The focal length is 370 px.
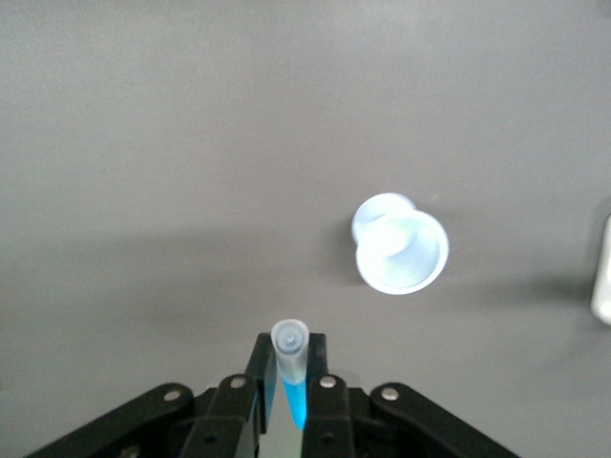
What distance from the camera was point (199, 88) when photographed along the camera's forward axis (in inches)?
16.15

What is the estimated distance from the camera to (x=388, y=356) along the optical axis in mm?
523

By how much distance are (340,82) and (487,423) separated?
0.545 meters

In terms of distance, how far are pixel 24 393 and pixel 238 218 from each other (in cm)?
41.4

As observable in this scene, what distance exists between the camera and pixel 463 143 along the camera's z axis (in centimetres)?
43.6

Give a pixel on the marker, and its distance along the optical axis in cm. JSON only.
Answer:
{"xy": [291, 355], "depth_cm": 14.3}

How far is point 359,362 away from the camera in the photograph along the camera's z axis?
0.525 m

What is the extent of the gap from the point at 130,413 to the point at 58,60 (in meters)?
0.439

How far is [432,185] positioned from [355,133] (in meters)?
0.115

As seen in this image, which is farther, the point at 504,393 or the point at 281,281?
the point at 504,393

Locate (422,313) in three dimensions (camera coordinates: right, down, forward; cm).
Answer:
(15.6, 11.4, 50.4)

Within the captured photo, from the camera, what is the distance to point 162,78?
406mm

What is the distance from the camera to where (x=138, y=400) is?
4.26 inches

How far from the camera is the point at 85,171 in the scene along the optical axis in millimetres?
434

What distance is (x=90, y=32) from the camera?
39.0 cm

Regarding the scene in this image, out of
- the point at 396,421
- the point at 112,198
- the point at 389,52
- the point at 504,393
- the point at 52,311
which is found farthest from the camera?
the point at 504,393

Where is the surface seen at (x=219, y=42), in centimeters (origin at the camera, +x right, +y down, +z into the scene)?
(-9.6, -20.3, 39.7)

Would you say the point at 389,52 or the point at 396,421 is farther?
the point at 389,52

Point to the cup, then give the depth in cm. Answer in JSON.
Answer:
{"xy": [399, 243], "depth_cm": 45.3}
